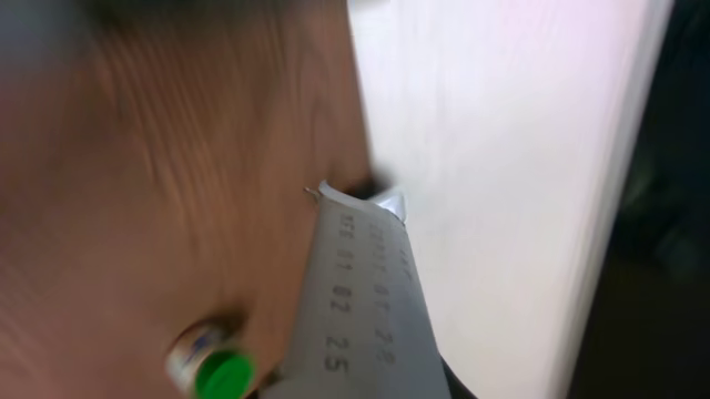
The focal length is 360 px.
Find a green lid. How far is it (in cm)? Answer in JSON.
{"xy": [225, 372], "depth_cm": 41.0}
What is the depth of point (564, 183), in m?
0.467
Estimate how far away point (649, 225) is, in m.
0.491
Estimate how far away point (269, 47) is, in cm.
44.1
